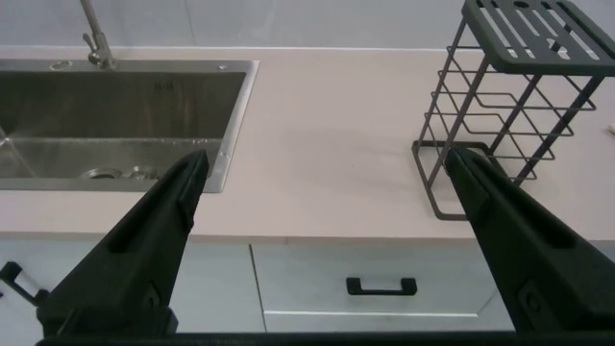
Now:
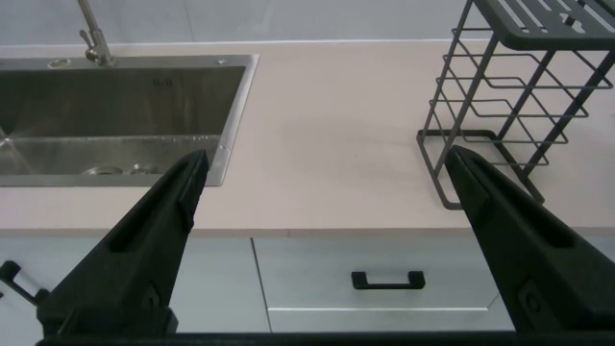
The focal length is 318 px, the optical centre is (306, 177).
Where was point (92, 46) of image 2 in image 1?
[95, 49]
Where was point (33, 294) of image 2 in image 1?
[33, 294]
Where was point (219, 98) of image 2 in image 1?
[219, 103]
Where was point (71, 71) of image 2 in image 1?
[72, 73]
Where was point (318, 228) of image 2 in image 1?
[315, 236]
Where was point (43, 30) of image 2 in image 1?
[45, 31]
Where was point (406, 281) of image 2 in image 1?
[399, 287]
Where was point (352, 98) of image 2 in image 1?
[349, 107]
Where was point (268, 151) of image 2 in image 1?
[267, 159]
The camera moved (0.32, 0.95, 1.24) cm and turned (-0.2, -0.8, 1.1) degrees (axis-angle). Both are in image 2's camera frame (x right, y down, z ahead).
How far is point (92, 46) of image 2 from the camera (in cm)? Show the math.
Match in image 1: (95, 49)
Lens distortion: small
Without the rotation = (95, 49) rotated by (0.2, 0.8, -1.1) degrees = (99, 53)
Shift in x = 99 - 92 = 7 px, too small to triangulate
Estimated depth ≈ 63.2 cm
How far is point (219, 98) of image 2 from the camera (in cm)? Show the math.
Match in image 1: (219, 103)
Lens distortion: small
Without the rotation = (219, 103) rotated by (0.2, 0.8, -1.1) degrees = (222, 104)
Shift in y = 104 - 98 = 6 px, too small to triangulate
Estimated depth ≈ 67.9 cm
